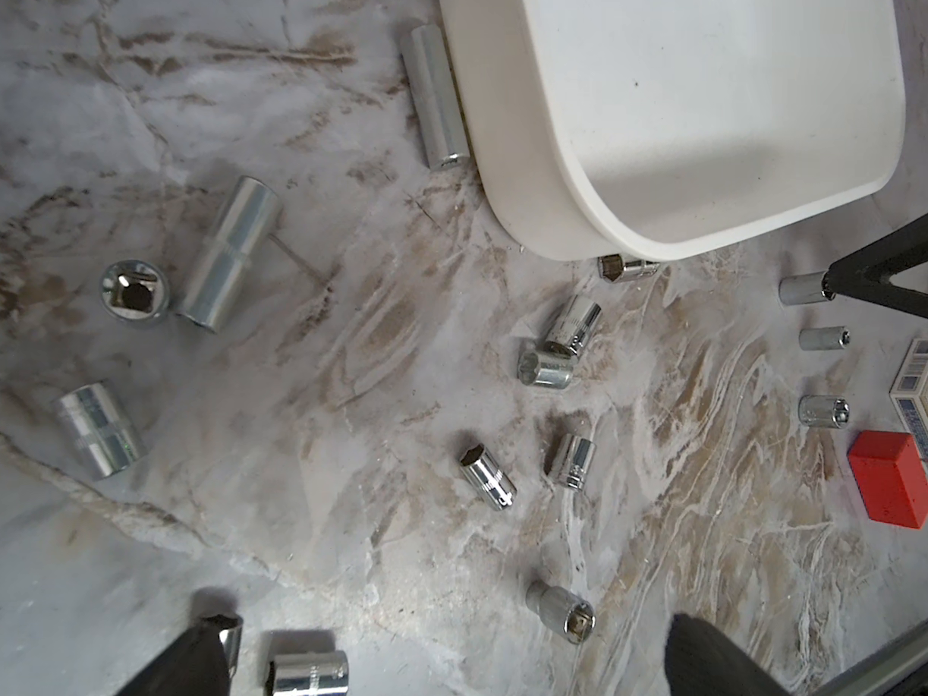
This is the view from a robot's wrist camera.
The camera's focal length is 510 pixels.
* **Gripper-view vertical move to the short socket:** Down
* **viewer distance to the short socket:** 17.0 cm
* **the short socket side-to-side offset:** Left 4.7 cm
